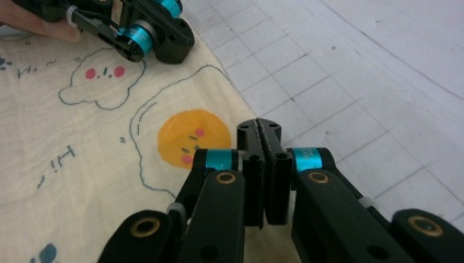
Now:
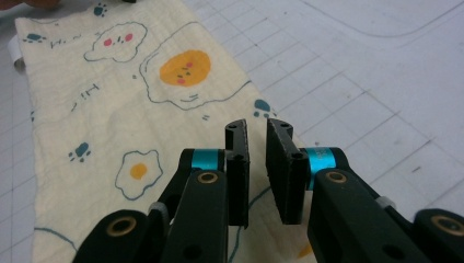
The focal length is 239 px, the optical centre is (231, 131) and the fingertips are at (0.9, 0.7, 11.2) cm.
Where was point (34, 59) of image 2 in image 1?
out of view
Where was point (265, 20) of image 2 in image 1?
[304, 57]
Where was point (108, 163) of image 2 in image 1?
out of view
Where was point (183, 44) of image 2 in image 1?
[192, 96]
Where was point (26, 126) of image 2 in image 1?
out of view
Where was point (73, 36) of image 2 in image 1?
[47, 62]
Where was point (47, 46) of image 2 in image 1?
[13, 75]
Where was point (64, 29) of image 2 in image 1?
[36, 49]
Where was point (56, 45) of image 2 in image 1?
[24, 74]
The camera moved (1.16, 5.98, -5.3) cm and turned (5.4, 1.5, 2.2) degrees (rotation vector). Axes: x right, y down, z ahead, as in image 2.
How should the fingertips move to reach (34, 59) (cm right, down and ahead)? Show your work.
Same point in image 1: out of view, so can't triangulate
Depth: about 20.5 cm
Right of the camera: about -17.1 cm
Down from the camera: about -6.2 cm
Offset = (right, down, depth) - fingertips = (-17.1, -6.2, 20.5) - (0.9, 0.7, 11.2) = (-18.0, -6.9, 9.3) cm
Would closing now pinch that exact spot? no
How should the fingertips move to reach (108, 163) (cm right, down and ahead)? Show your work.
Same point in image 1: out of view, so can't triangulate
Depth: about 14.6 cm
Right of the camera = (x - centre x) * depth / focal length = (108 - 231) * 14.6 / 239 = -7.5 cm
Down from the camera = (y - centre y) * depth / focal length = (163 - 131) * 14.6 / 239 = 2.0 cm
Offset = (right, down, depth) - fingertips = (-7.5, 2.0, 14.6) - (0.9, 0.7, 11.2) = (-8.4, 1.3, 3.4) cm
Would closing now pinch that exact spot? no
